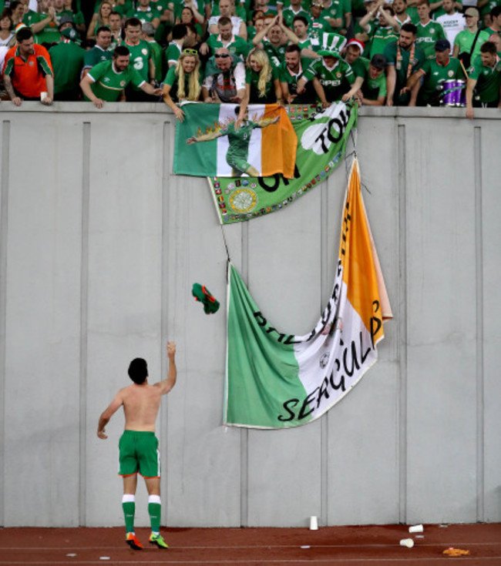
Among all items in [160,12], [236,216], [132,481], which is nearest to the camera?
[132,481]

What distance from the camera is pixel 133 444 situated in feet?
43.2

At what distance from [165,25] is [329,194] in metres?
5.03

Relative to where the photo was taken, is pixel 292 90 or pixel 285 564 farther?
pixel 292 90

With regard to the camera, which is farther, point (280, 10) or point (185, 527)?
point (280, 10)

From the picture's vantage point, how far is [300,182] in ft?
52.0

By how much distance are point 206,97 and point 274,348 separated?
3674 millimetres

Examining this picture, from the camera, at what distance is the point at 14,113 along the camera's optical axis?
1591cm

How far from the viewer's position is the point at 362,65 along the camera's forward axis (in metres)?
16.5

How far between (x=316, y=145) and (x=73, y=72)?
12.7ft

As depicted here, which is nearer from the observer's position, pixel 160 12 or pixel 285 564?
pixel 285 564

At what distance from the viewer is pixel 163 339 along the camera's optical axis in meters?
15.6

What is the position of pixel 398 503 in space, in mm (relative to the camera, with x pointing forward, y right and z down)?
(15609, 2027, 3012)

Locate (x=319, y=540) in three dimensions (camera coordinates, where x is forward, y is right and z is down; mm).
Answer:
(14820, 895, 3349)

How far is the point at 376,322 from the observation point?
1563 cm

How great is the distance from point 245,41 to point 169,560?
26.9 ft

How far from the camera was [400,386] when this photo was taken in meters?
15.7

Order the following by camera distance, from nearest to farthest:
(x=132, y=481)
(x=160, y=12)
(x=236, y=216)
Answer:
1. (x=132, y=481)
2. (x=236, y=216)
3. (x=160, y=12)

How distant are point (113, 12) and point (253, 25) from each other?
227cm

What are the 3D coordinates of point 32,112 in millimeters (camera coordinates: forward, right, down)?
(15906, -3031, -2371)

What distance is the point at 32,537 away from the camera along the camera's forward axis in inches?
590

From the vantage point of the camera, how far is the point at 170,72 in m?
16.1

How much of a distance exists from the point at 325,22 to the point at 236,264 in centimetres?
519
